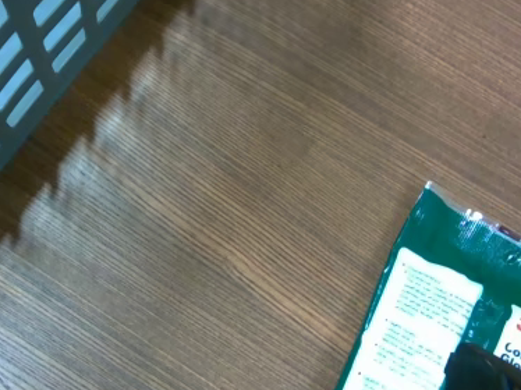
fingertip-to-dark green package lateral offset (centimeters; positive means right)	15.4
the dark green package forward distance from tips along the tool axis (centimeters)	14.9
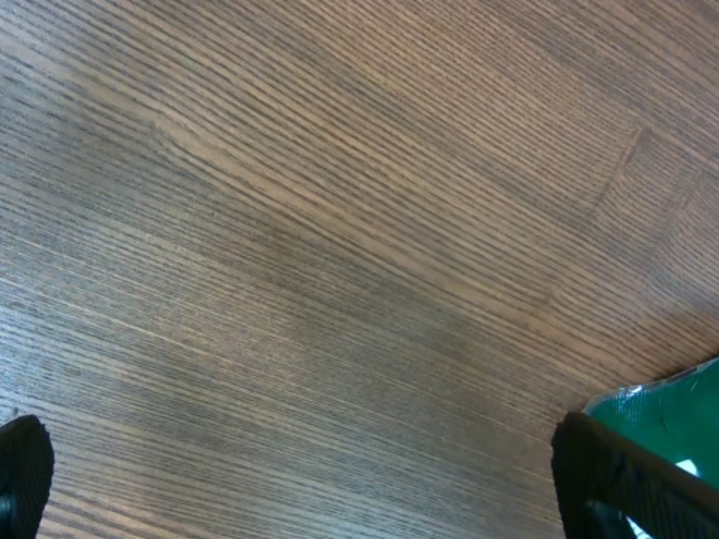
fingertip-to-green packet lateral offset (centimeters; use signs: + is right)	17.6
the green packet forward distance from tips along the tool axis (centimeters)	9.3
